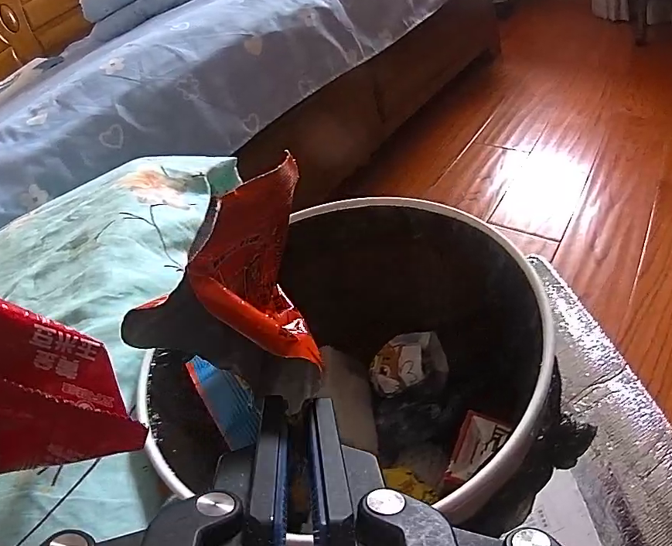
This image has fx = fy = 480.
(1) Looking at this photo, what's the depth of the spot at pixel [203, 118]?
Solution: 71.6 cm
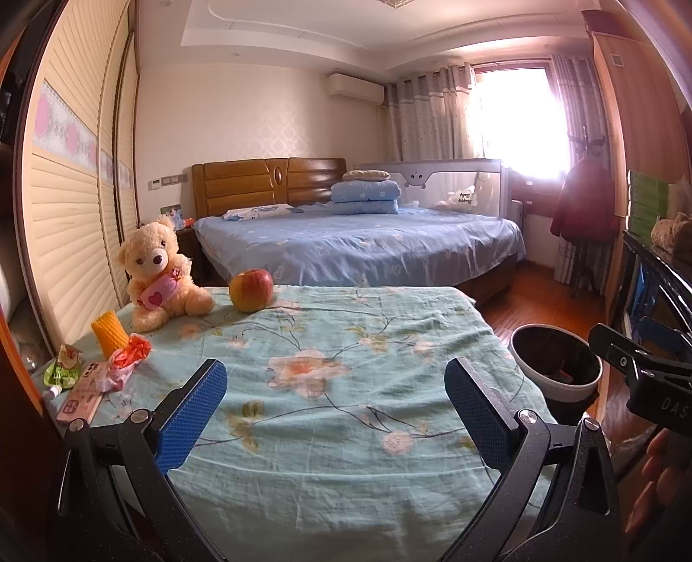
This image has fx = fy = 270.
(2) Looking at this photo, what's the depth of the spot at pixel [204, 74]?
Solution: 186.0 cm
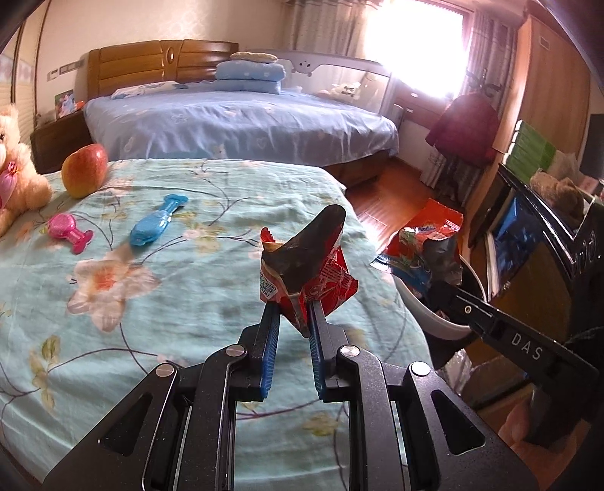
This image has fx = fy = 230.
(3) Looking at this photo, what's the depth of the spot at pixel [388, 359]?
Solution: 16.4 cm
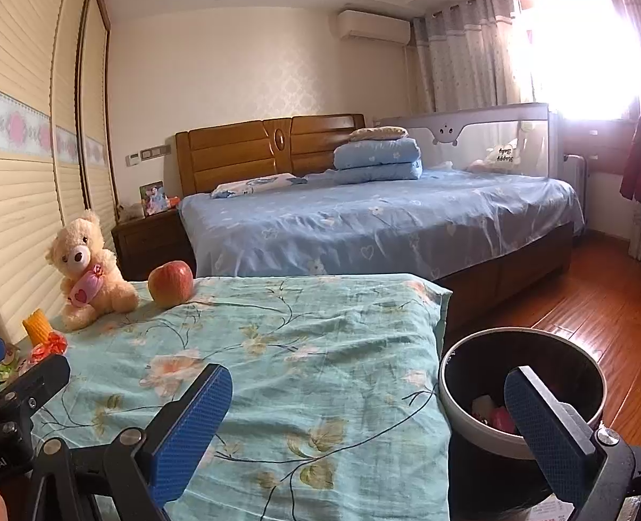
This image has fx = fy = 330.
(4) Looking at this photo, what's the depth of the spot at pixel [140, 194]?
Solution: 233.0 cm
